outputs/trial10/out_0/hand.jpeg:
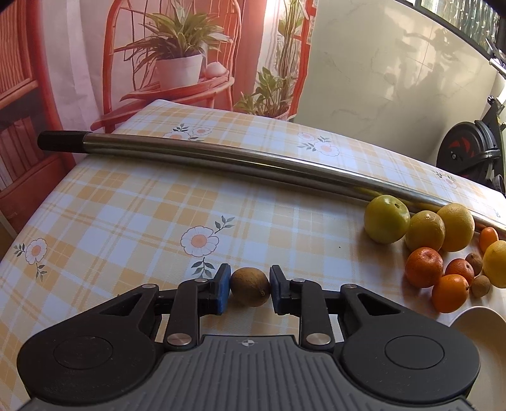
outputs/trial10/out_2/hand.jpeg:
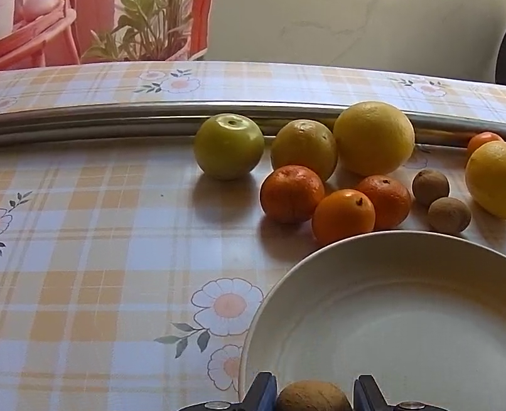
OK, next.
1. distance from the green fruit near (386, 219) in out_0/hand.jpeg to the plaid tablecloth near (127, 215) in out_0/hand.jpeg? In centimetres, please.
23.6
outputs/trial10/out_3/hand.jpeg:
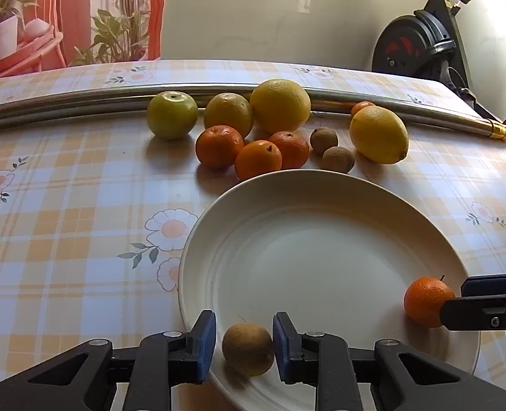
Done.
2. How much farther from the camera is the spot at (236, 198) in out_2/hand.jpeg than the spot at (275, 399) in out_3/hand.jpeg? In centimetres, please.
16.4
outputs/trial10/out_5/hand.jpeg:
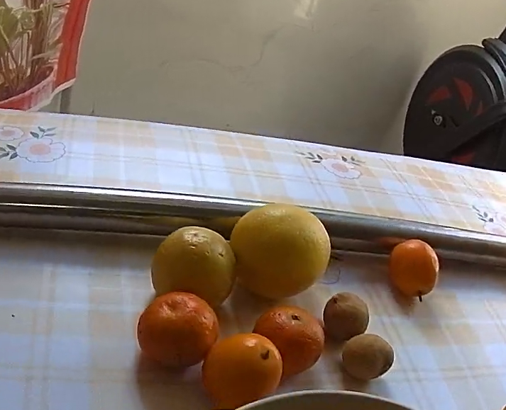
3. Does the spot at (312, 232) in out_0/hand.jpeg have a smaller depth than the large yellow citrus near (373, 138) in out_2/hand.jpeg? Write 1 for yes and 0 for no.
1
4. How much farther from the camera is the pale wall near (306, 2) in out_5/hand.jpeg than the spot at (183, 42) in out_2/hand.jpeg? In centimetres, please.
24.6
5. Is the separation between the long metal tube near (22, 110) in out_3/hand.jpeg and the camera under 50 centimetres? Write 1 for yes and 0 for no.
1
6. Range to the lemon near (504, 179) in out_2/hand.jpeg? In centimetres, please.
29.3
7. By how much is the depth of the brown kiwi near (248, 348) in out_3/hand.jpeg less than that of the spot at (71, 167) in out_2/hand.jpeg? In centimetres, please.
20.2
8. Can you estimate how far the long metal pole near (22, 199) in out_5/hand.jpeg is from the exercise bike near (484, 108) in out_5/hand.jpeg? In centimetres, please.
118.2
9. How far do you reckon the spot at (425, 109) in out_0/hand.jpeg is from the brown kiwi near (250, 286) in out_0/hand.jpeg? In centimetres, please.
154.3
